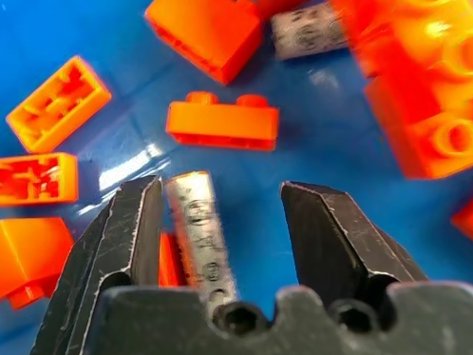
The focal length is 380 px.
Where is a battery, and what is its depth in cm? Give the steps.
Location: (201, 235)
Edges: (180, 249), (223, 239)
Apparent size = √((223 − 180)² + (249 − 239)²) = 44 px
Real size ≈ 1.2 cm
Distance from the camera = focal length × real size / apparent size = 380 × 1.2 / 44 = 10.4 cm
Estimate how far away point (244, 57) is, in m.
0.113
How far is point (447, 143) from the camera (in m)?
0.082
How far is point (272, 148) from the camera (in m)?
0.111
